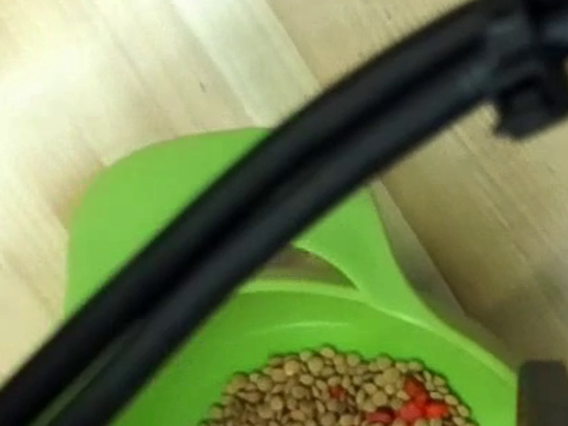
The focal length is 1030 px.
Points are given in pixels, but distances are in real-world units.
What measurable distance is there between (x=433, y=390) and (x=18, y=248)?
15.5 cm

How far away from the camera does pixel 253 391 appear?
36.7cm

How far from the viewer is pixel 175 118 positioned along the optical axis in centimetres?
36.3

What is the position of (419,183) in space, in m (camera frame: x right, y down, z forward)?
(0.046, -0.010, 0.352)

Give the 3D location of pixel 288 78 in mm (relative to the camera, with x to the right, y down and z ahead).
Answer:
(2, -44, 352)

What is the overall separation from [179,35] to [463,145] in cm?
10.0

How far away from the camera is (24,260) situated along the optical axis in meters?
0.386

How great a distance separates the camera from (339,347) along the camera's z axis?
1.172ft

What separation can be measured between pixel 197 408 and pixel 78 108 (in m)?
0.110

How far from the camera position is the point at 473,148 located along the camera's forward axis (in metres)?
0.345

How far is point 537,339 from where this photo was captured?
1.152ft

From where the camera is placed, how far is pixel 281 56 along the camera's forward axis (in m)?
0.351

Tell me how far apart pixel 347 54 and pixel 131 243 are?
106 mm

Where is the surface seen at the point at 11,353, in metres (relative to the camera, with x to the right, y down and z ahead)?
(-0.098, 0.052, 0.394)

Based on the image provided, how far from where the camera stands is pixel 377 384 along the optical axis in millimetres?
354

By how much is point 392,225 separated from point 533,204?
1.93 inches

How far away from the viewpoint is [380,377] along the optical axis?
13.89 inches
